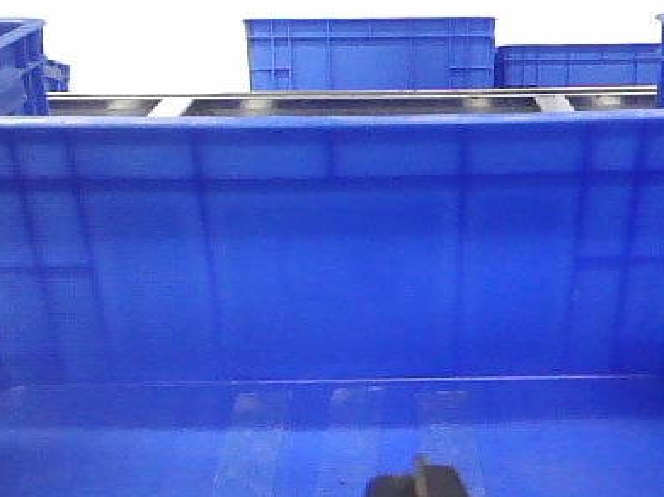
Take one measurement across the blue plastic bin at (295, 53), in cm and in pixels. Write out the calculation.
Real size ≈ 36.8 cm
Edges: (249, 55), (494, 53)
Size in pixels = √((494 − 249)² + (55 − 53)²) = 245 px
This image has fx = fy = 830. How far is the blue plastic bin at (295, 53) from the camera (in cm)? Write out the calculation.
Distance from the camera = focal length × real size ÷ size in pixels = 830 × 36.8 ÷ 245 = 124.7 cm
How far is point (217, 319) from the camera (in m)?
0.462
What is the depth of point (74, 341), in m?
0.468
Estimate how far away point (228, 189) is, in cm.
42.8
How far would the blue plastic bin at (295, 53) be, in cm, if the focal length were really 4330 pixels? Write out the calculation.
Distance from the camera = focal length × real size ÷ size in pixels = 4330 × 36.8 ÷ 245 = 650.4 cm
